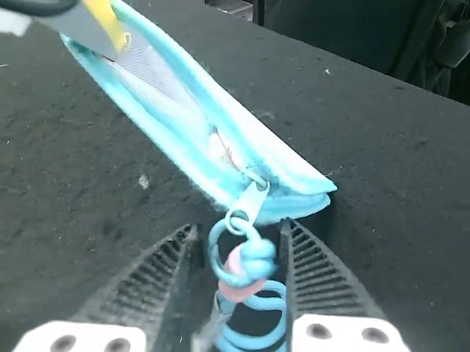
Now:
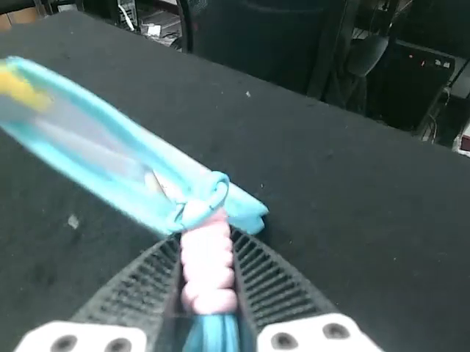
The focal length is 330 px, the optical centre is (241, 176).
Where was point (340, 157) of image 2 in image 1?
[432, 145]
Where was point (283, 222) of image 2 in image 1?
[362, 208]
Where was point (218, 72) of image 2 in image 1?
[296, 47]
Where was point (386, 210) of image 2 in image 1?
out of view
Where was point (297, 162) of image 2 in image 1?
[381, 146]
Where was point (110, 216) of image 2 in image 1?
[179, 180]
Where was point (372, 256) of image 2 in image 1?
[468, 259]
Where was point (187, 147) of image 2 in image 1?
[260, 120]
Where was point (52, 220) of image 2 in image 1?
[123, 177]
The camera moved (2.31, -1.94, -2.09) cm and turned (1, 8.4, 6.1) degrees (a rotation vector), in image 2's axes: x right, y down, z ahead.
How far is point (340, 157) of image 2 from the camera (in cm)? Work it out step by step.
Match in image 1: (432, 145)
Lens distortion: small
Without the rotation = (432, 145) rotated by (-1, -8.4, -6.1) degrees = (368, 136)
Shift in x = 368 - 340 = 28 px
Pixels from centre = 368 - 241 = 127 px
Depth = (focal length * move right - pixels from centre * move ahead) / shift = (330 * 2.31 - 127 * (-2.09)) / 28 = (762.3 - (-265.43)) / 28 = 1027.73 / 28 = 36.7 cm
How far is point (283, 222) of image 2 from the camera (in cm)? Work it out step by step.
Match in image 1: (362, 208)
Lens distortion: small
Without the rotation = (362, 208) rotated by (-1, -8.4, -6.1) degrees = (313, 202)
Shift in x = 313 - 283 = 30 px
Pixels from centre = 313 - 241 = 72 px
Depth = (focal length * move right - pixels from centre * move ahead) / shift = (330 * 2.31 - 72 * (-2.09)) / 30 = (762.3 - (-150.48)) / 30 = 912.78 / 30 = 30.4 cm
